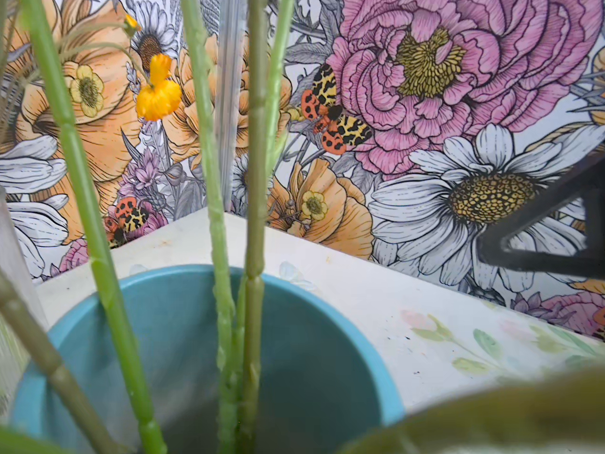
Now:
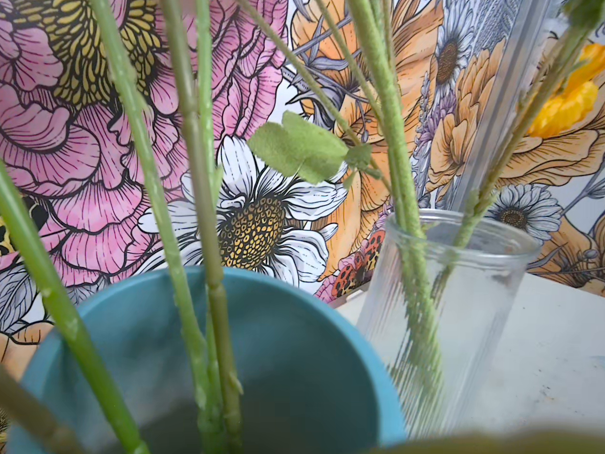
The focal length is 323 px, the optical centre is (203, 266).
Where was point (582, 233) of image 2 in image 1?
[284, 188]
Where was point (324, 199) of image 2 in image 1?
[37, 174]
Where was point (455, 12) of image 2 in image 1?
[142, 12]
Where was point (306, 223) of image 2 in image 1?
[21, 196]
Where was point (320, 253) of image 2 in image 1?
[55, 221]
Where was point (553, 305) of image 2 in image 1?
hidden
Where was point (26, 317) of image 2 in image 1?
out of view
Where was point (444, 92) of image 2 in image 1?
hidden
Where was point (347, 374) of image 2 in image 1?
on the gripper
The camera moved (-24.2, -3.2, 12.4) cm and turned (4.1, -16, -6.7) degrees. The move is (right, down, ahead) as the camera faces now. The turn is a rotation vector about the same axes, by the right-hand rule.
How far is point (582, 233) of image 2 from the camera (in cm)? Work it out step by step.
Match in image 1: (284, 188)
Lens distortion: small
Corrected for the turn = (284, 188) rotated by (-4.1, 16, 6.7) degrees = (396, 221)
Shift in x = 396 - 582 = -186 px
Pixels from centre = 396 - 203 = 193 px
Depth = (focal length × move right - pixels from centre × move ahead) / shift = (323 × (-24.2) - 193 × 12.4) / (-186) = (-7816.6 - 2393.2) / (-186) = -10209.8 / (-186) = 54.9 cm
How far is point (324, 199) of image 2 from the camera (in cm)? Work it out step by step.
Match in image 1: (37, 174)
Lens distortion: small, but non-square pixels can throw off triangulation
Estimated depth ≈ 40.7 cm
